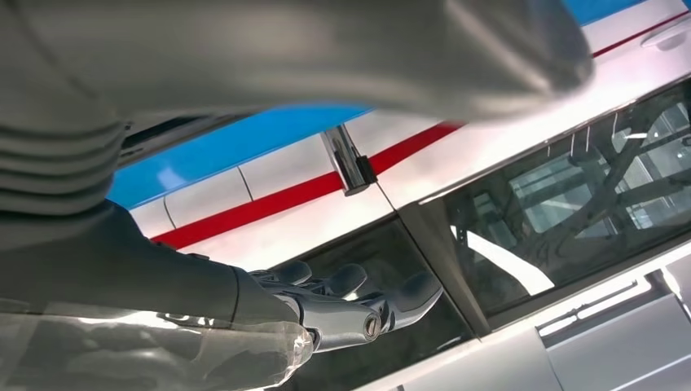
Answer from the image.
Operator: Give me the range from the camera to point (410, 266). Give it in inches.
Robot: About 43.1in.
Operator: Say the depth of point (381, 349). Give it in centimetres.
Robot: Estimated at 112.7cm.
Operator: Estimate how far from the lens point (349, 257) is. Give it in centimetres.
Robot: I'd estimate 107.0cm.
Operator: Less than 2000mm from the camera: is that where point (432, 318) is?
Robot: yes
